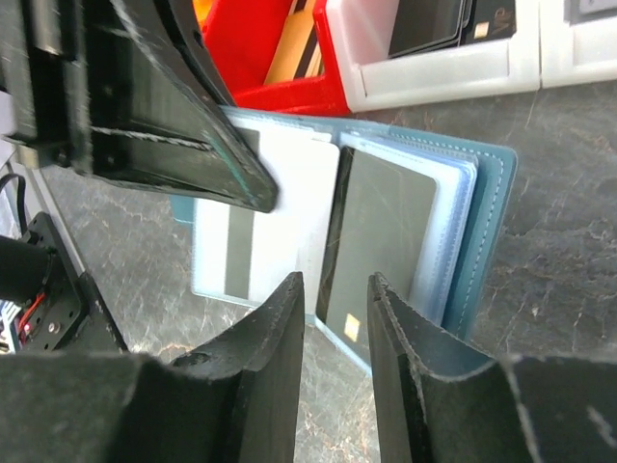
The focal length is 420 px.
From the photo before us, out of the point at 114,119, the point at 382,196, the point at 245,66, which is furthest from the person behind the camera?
the point at 245,66

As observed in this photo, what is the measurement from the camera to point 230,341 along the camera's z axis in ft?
0.28

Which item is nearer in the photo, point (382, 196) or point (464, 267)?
point (464, 267)

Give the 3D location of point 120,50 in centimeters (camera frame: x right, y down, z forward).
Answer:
(-7.5, -7.3, 17.2)

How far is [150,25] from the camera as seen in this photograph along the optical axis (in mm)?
164

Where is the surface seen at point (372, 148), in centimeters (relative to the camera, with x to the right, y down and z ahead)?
(2.6, -3.3, 16.5)

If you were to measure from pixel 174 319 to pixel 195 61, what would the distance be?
0.752ft

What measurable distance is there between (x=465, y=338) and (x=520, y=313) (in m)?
0.09

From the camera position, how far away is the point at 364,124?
177 millimetres

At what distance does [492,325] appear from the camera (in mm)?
215

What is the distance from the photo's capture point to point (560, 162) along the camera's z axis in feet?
0.73

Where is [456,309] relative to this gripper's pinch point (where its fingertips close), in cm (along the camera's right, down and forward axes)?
(4.1, 1.0, -0.9)

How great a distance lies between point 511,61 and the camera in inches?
8.65

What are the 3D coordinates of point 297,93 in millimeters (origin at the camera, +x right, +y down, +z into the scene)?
(-7, -100, 303)

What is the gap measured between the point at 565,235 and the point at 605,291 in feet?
0.11

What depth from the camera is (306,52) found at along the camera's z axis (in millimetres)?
361

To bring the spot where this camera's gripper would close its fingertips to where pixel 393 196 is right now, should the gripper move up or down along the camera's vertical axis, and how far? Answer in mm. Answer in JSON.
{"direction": "up", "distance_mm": 30}

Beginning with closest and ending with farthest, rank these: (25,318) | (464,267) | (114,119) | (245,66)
(464,267) < (114,119) < (245,66) < (25,318)

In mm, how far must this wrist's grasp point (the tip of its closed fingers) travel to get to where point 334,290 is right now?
39

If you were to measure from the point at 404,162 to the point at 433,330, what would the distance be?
0.252 ft

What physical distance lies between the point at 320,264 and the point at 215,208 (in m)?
0.06

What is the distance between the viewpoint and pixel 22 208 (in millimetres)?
524

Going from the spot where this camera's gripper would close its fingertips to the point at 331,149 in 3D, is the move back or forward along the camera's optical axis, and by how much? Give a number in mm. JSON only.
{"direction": "forward", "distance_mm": 25}

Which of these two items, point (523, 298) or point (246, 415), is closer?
point (246, 415)

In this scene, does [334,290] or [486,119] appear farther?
[486,119]

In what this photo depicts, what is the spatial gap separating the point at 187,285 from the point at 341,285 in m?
0.21

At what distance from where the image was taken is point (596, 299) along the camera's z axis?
0.19 meters
